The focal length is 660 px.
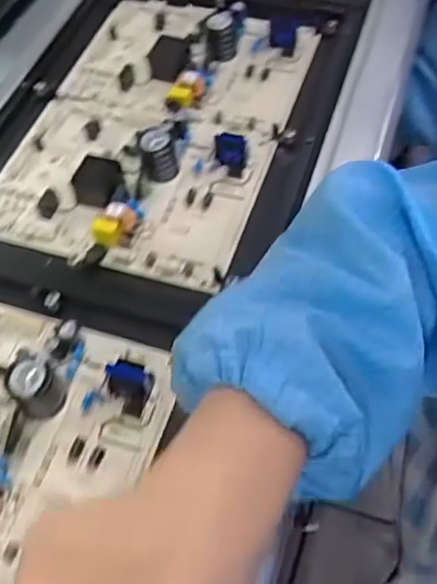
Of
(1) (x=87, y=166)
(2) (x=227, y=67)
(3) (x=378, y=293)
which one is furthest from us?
(2) (x=227, y=67)

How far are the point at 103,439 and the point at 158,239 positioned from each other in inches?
5.63

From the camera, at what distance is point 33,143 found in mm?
514

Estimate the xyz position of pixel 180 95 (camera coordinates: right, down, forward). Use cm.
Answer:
(-3.1, -16.0, 52.8)

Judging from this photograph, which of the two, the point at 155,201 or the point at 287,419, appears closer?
the point at 287,419

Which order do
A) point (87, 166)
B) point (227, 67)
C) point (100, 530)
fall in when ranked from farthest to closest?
point (227, 67) → point (87, 166) → point (100, 530)

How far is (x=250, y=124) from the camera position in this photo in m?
0.516

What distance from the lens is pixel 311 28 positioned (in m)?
0.581

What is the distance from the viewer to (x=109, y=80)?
1.834 feet

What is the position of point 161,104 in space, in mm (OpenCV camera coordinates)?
(-48, -157, 540)

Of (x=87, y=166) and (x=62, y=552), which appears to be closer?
(x=62, y=552)

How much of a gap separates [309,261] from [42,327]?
20.9 cm

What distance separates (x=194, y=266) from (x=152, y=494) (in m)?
0.220

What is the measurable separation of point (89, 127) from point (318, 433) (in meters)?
0.350

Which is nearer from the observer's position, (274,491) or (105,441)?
(274,491)

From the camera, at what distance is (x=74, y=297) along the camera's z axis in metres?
0.436

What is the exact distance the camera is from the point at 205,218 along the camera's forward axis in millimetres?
471

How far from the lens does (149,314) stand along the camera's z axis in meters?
0.426

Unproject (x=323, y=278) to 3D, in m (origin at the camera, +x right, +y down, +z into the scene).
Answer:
(0.048, -0.006, 0.301)

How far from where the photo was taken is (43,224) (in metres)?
0.476

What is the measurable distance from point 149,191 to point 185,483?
283 mm

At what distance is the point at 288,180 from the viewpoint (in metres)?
0.494

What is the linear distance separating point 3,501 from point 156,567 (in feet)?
0.562
